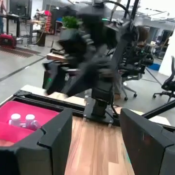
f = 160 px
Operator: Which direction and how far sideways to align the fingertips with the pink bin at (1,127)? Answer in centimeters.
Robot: 25.2 centimeters left.
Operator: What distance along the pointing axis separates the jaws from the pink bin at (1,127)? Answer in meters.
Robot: 0.289 meters.
